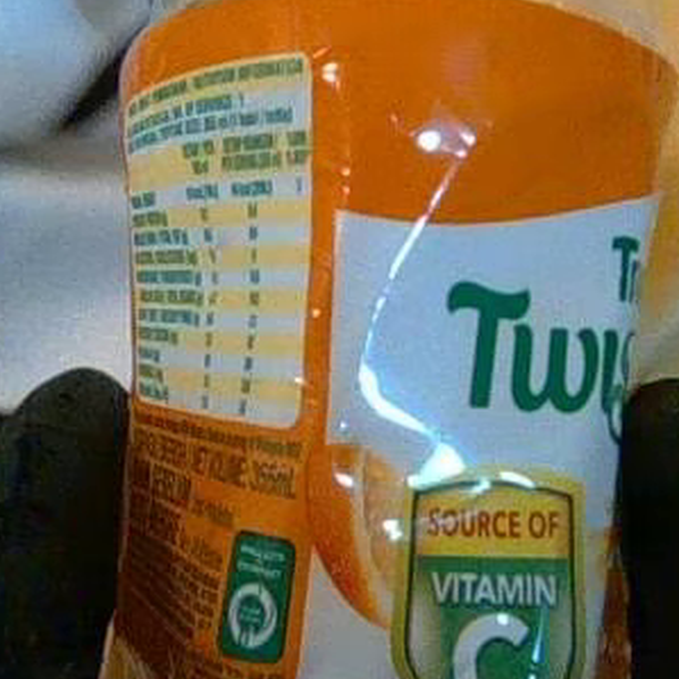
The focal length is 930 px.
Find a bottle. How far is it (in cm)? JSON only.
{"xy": [398, 85], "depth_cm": 7.4}
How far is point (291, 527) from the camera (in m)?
0.075
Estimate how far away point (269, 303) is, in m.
0.077
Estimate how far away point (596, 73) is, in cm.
7.7
